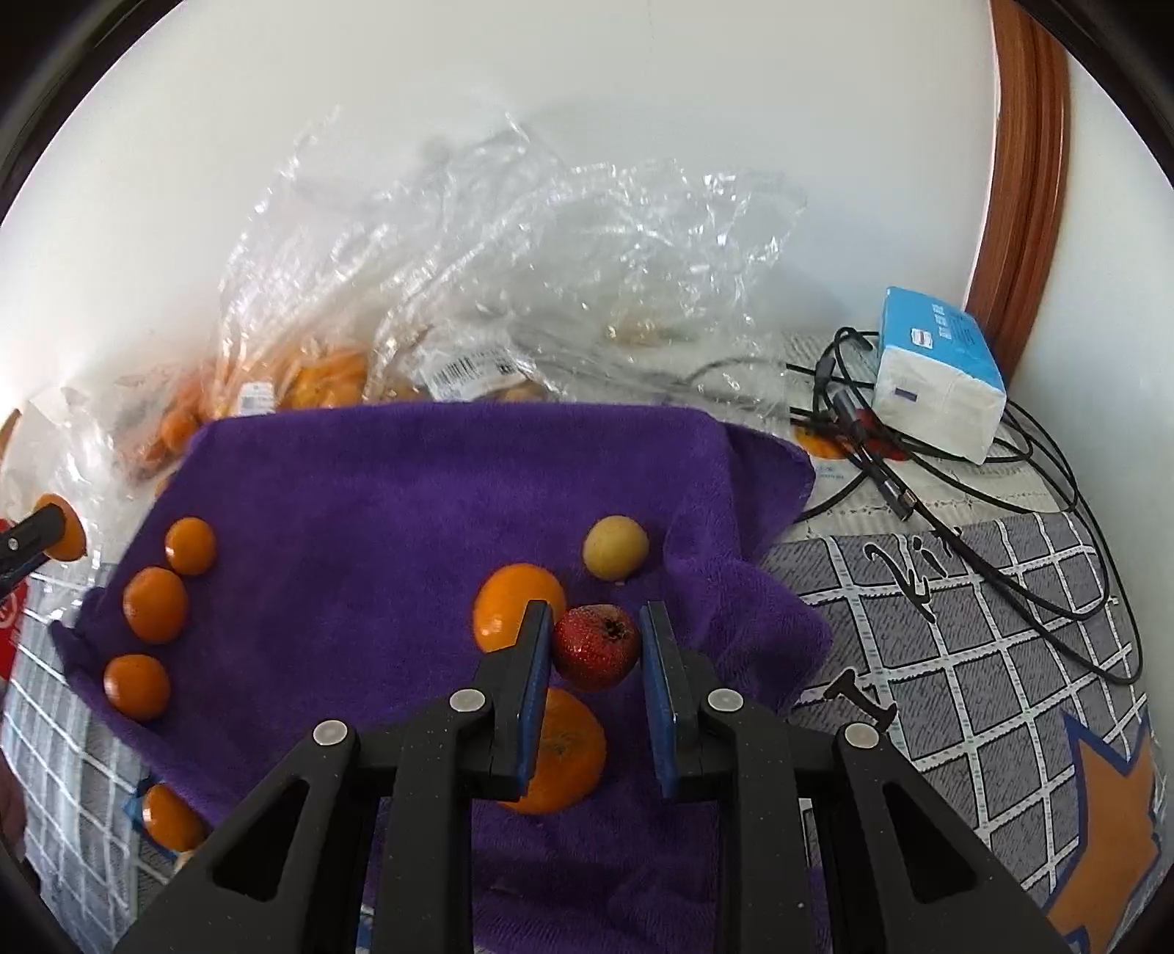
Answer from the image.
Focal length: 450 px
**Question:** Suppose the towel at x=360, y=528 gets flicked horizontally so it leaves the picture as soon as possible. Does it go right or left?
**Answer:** left

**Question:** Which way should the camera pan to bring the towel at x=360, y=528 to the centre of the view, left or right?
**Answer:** left

